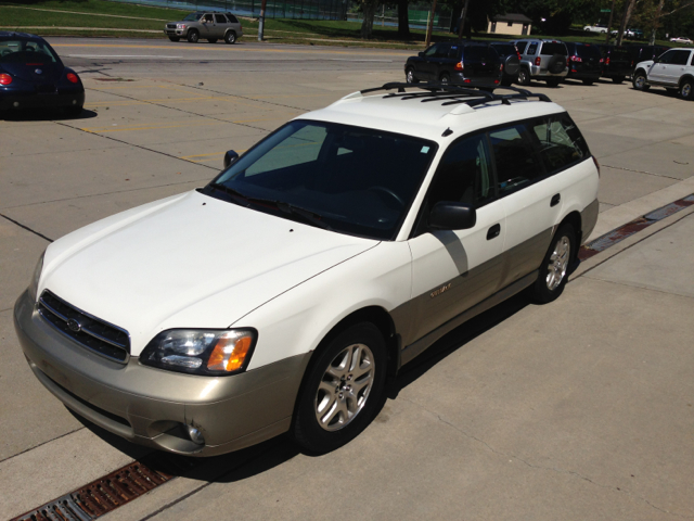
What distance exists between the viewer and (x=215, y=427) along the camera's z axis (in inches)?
128

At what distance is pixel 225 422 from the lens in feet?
10.7

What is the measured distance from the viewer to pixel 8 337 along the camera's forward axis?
16.4 feet

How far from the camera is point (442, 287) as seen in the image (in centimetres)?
443

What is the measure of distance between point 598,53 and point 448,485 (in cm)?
2884

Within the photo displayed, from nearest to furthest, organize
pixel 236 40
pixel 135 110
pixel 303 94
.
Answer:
pixel 135 110 → pixel 303 94 → pixel 236 40

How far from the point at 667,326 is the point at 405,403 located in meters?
2.73

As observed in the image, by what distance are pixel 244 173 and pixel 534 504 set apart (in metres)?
2.86

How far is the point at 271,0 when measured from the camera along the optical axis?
69.3 meters

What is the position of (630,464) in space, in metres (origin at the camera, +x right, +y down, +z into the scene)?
(1.61, 1.15, 3.94)

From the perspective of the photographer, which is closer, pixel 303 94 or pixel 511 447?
pixel 511 447

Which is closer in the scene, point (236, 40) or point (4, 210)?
point (4, 210)

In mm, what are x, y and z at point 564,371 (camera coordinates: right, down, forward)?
(1563, 799, 4988)

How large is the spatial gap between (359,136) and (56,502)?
287 centimetres

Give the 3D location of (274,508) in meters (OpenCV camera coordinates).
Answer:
(-0.36, 1.23, 3.45)

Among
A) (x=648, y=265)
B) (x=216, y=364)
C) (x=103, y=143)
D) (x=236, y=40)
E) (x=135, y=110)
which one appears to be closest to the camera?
(x=216, y=364)

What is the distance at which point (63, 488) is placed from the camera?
3561 millimetres

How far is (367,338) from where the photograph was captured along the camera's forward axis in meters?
3.88

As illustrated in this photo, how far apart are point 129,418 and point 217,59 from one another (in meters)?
25.8

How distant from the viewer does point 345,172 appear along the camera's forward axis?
15.0 ft

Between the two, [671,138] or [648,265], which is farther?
[671,138]

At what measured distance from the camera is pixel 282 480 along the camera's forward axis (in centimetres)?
368

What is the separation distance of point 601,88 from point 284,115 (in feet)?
59.5
